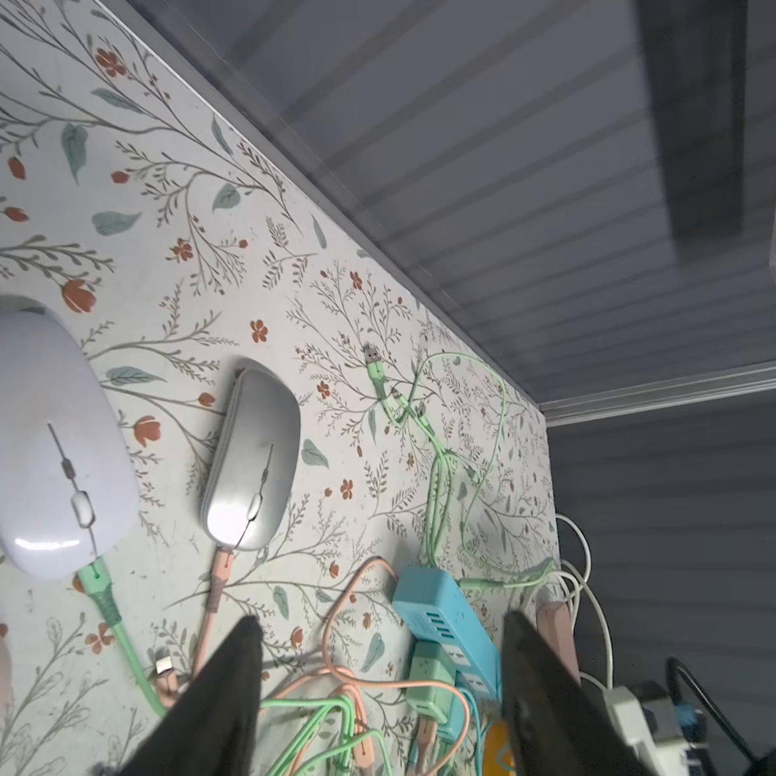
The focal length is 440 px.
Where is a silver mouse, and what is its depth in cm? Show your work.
Position in the image: (251, 456)
Edges: (232, 550), (278, 378)
Size in pixels = √((278 − 232)² + (550 − 378)²) = 178 px
Actual size ≈ 10.9 cm
Depth = focal length × actual size ÷ size in pixels = 440 × 10.9 ÷ 178 = 26.9 cm
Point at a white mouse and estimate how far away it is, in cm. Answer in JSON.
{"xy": [26, 436], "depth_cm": 17.9}
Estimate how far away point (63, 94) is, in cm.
24.0
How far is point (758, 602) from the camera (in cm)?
66.7
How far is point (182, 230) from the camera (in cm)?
28.5
